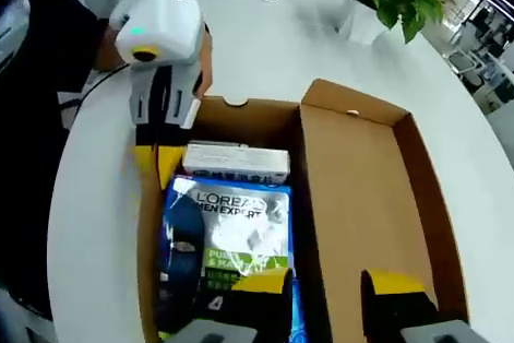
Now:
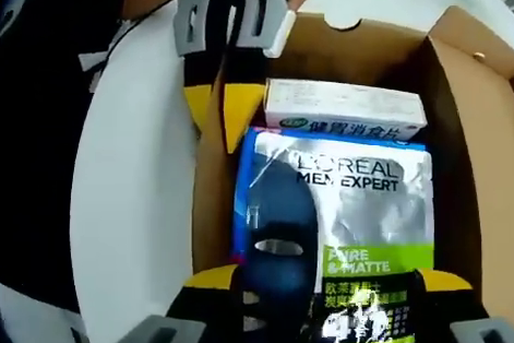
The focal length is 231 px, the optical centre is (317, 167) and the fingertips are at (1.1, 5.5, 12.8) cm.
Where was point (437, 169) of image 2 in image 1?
[295, 205]
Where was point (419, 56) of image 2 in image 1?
[295, 119]
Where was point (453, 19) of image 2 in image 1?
[320, 89]
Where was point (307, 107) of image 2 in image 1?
[207, 163]
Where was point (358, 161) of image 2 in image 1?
[234, 198]
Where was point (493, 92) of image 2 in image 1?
[365, 140]
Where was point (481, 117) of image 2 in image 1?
[336, 164]
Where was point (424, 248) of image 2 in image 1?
[279, 255]
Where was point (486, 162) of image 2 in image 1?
[331, 198]
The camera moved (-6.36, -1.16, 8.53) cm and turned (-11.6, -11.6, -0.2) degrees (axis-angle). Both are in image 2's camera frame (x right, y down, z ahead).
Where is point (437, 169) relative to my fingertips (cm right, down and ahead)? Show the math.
In image 1: (295, 205)
Lens distortion: too large to triangulate
Estimated depth ≈ 15.7 cm
Right of the camera ≈ 8.9 cm
Down from the camera ≈ 0.2 cm
Offset = (right, down, depth) - fingertips = (8.9, 0.2, 15.7) - (1.1, 5.5, 12.8) = (7.8, -5.3, 2.9) cm
Is that point where the fingertips would close? no
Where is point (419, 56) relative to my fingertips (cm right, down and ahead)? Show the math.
In image 1: (295, 119)
Lens distortion: too large to triangulate
Estimated depth ≈ 17.4 cm
Right of the camera ≈ 9.1 cm
Down from the camera ≈ -9.9 cm
Offset = (right, down, depth) - fingertips = (9.1, -9.9, 17.4) - (1.1, 5.5, 12.8) = (8.0, -15.4, 4.6) cm
Is that point where the fingertips would close? no
